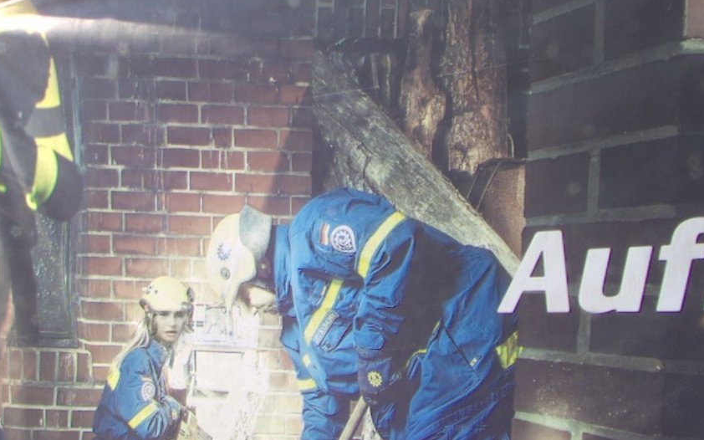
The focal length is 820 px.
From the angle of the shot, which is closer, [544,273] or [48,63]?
[544,273]

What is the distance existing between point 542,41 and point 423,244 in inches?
16.7

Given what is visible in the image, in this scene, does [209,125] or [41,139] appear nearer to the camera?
[209,125]

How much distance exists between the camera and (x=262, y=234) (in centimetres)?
201

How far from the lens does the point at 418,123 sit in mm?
1722

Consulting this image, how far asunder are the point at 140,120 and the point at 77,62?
1.00 ft

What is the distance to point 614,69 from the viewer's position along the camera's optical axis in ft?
4.96

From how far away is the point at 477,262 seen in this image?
5.38 ft

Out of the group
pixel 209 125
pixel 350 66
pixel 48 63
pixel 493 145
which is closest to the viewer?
pixel 493 145

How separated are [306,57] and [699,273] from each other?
0.95 meters

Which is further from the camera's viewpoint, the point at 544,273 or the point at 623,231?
the point at 544,273

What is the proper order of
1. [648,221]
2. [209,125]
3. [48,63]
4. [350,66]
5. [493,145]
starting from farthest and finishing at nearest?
1. [48,63]
2. [209,125]
3. [350,66]
4. [493,145]
5. [648,221]

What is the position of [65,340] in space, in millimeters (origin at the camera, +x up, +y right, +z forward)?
(-325, -816, 2248)

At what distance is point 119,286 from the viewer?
219 cm

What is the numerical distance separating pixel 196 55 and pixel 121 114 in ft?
0.84

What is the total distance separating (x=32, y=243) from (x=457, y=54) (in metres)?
1.36

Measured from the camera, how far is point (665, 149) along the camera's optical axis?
1503mm

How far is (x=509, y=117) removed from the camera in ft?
5.36

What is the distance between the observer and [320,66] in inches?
75.9

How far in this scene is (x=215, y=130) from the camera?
2.08 metres

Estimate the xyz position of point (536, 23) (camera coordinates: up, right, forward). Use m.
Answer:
(0.34, 0.33, 1.60)

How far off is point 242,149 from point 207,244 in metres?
0.25

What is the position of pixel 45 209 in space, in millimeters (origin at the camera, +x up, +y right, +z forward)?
(33, -889, 2319)
